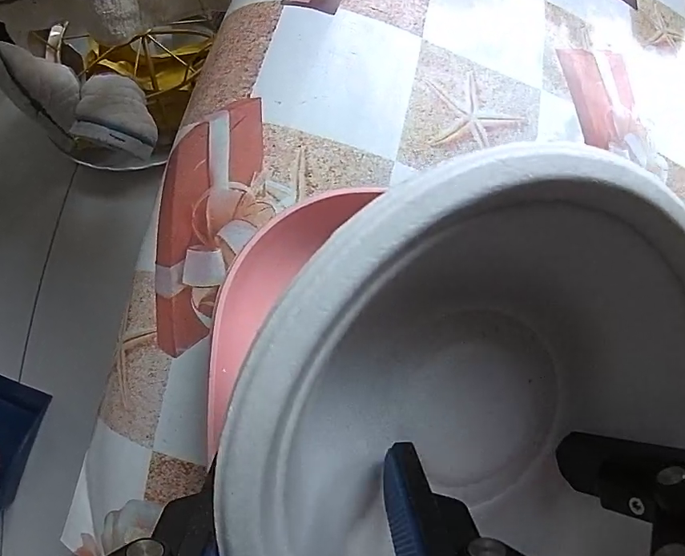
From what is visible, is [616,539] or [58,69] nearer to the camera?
[616,539]

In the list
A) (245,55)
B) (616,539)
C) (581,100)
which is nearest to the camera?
(616,539)

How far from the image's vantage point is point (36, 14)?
299 mm

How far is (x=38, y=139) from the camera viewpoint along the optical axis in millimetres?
656

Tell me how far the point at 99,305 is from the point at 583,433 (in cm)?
65.8

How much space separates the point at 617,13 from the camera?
0.220 metres

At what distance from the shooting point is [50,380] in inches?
24.07

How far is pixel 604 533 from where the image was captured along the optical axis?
104 millimetres

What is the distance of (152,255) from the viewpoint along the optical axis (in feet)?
0.567

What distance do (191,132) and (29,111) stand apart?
451 mm

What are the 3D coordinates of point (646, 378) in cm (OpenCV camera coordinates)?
(7.9, 2.3, 10.8)

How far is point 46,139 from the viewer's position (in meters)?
0.657

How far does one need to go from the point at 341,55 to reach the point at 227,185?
0.070 m

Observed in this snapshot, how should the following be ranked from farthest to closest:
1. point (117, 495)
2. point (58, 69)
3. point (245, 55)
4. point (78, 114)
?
point (58, 69) → point (78, 114) → point (245, 55) → point (117, 495)

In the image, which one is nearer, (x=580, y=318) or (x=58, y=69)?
(x=580, y=318)

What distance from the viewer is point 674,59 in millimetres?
223

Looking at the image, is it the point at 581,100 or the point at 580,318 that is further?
the point at 581,100

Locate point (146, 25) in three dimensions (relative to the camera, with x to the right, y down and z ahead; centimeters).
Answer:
(-15.2, -20.7, 33.6)

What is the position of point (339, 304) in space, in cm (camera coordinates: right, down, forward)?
(0.0, 0.4, 7.3)

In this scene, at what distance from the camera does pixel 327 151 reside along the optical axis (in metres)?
0.176

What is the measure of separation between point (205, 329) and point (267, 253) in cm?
4.0

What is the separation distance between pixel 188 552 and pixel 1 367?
720mm

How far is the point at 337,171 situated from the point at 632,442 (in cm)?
13.1
